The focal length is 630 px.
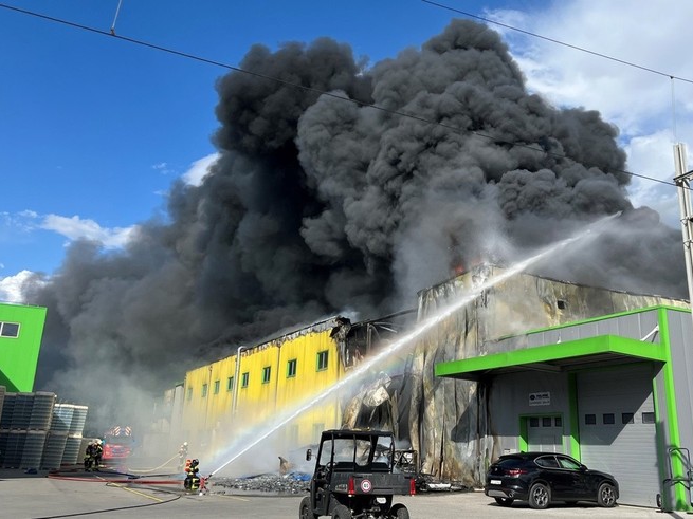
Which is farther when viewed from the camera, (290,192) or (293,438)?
(290,192)

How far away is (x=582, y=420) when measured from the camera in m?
16.7

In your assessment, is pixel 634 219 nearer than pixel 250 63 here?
Yes

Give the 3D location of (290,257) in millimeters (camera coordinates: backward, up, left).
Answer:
(-47640, 161, 4144)

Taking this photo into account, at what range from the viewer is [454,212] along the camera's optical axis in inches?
1175

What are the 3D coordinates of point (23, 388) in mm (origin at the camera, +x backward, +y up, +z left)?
(-31792, -6222, 15508)

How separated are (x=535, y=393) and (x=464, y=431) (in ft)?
11.1

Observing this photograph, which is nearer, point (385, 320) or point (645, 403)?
point (645, 403)

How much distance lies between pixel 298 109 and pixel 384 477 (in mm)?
40119

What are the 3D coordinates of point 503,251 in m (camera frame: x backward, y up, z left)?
(-27.50, 0.37, -6.88)

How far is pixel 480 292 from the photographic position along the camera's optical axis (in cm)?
2140

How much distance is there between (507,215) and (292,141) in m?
21.8

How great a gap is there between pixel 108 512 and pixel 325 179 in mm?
30409

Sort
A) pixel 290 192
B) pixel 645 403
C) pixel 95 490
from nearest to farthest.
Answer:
pixel 645 403 < pixel 95 490 < pixel 290 192

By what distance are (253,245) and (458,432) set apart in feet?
103

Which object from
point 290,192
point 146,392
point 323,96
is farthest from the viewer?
point 146,392

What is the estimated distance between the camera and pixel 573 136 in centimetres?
3794

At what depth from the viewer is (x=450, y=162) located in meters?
32.7

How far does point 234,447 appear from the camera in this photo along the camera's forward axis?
36.7m

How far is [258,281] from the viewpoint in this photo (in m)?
53.3

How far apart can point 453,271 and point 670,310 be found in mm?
13538

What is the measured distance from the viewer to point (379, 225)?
3580cm

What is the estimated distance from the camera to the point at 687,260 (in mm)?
11281
